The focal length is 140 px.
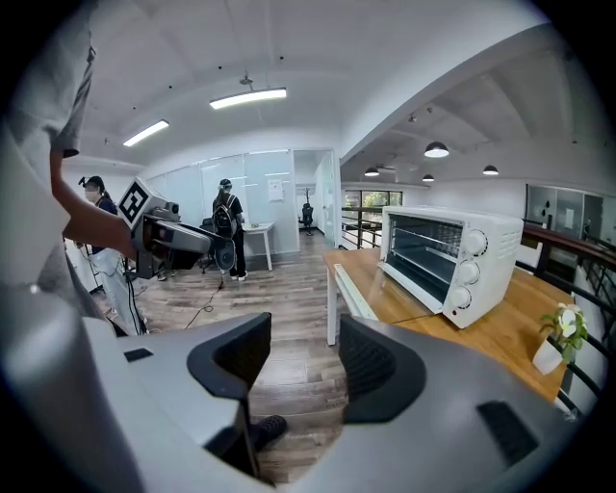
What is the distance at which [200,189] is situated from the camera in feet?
9.665

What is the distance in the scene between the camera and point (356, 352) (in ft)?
0.234

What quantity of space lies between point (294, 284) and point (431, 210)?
6.351 feet

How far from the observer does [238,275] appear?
7.490 ft

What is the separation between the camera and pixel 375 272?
0.572 metres

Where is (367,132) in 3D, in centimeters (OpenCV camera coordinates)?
(94.8, -177.3, 189.0)

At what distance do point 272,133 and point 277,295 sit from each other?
11.079 feet

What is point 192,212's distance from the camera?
119.03 inches

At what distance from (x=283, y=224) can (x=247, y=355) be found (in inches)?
134.13

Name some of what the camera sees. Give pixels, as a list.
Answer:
- oven (447, 260)

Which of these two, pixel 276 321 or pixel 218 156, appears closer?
pixel 276 321

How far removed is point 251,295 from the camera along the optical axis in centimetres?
182.4

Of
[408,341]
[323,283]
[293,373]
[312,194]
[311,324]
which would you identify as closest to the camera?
[408,341]

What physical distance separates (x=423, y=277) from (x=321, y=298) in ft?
4.484

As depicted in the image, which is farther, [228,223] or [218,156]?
[218,156]

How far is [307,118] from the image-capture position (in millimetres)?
2744

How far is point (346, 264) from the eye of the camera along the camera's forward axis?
2.272ft

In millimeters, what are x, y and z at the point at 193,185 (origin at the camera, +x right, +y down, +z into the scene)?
(-2836, -1429, 2899)
